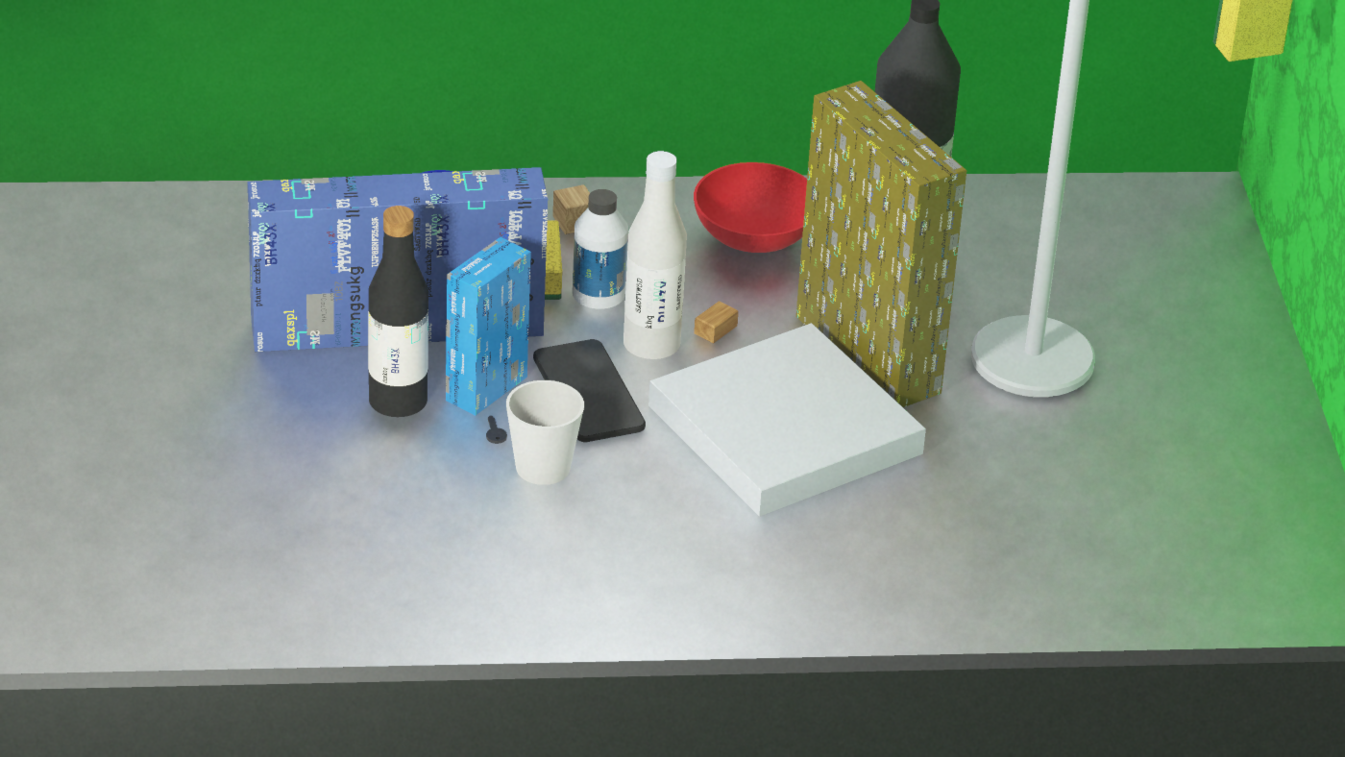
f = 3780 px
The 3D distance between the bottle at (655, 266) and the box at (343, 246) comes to 0.3m.
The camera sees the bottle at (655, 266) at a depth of 3.9m.
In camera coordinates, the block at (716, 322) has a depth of 4.0m.
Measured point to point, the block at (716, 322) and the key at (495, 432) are 0.3m apart.
